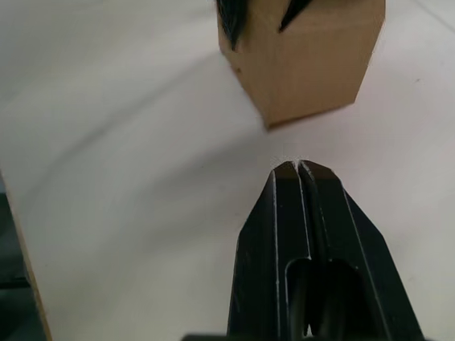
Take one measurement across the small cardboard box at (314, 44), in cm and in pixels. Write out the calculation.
Physical size ≈ 10.8 cm
Edge pixels: (219, 44), (374, 44)
Apparent size = 374 − 219 = 155 px
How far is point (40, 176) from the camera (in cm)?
17.7
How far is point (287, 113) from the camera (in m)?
0.20
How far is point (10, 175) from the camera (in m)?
0.17
